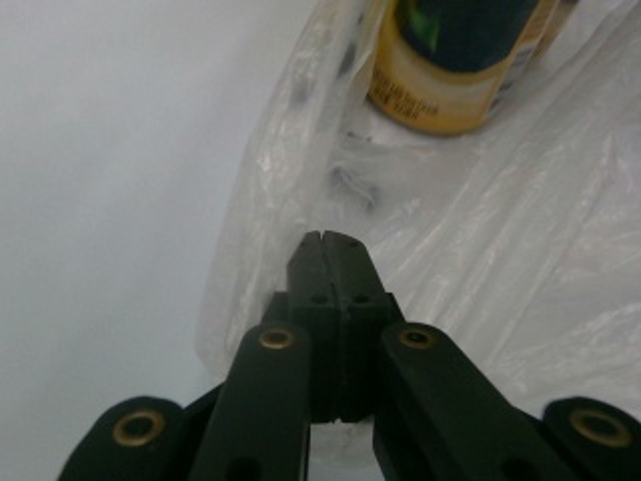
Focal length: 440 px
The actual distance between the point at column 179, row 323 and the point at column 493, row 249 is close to 11.2 cm.
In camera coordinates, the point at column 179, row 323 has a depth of 12.5 cm.
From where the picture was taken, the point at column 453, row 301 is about 14.7 cm away.
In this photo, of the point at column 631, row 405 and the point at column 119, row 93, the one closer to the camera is the point at column 631, row 405.
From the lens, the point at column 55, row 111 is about 15.5 cm away.
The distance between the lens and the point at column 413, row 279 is 14.9 cm.
